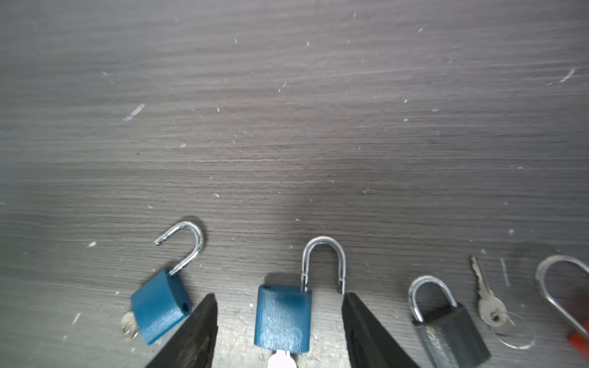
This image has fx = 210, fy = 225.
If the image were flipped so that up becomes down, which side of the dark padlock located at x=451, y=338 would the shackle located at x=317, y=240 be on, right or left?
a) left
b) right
a)
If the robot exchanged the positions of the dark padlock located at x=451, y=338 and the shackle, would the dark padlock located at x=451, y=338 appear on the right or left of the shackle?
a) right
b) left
b)
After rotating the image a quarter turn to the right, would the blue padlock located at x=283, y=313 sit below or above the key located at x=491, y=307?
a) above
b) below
a)
